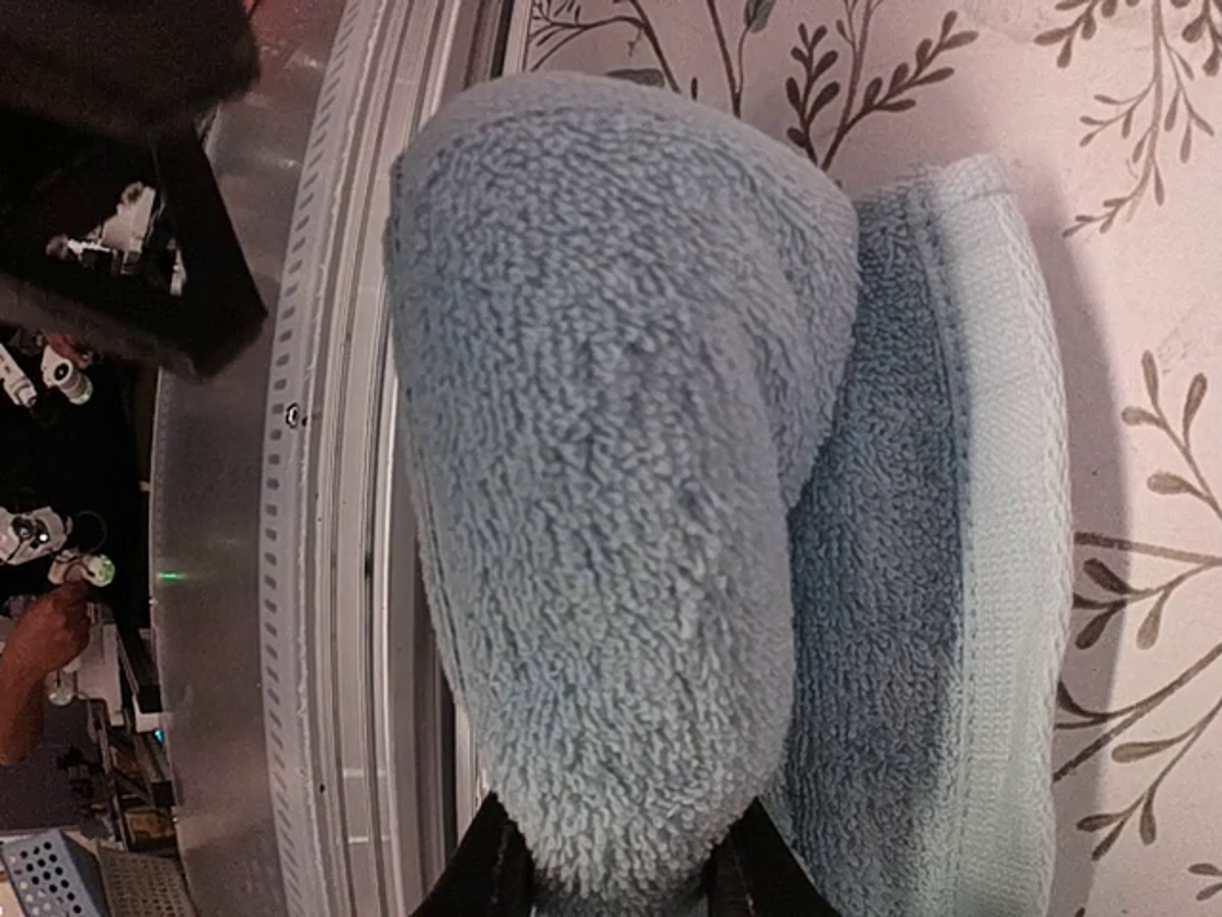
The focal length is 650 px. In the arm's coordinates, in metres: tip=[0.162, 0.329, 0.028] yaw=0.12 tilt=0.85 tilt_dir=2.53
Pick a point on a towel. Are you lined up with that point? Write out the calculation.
Towel: pixel (646, 348)
Spot straight below the gripper: (710, 740)
Gap right in the image ≈ 0.027 m, after correcting for the viewing angle (in raw pixels, the point is left of the landing spot)
Gap up in the image ≈ 0.058 m
Image right, in the arm's axes = (cos(yaw), sin(yaw)) = (cos(0.12), sin(0.12)) = (0.993, 0.120)
Image up, in the arm's axes = (-sin(yaw), cos(yaw)) = (-0.120, 0.993)
Move = gap right * image right + gap up * image up = 0.027 * (0.993, 0.120) + 0.058 * (-0.120, 0.993) = (0.020, 0.061) m
Goal = tip + move = (0.162, 0.329) + (0.020, 0.061) = (0.182, 0.390) m
Distance to move = sqrt(0.020^2 + 0.061^2) = 0.064 m
Lined up (within 0.02 m)? 0.064 >= 0.02, so no
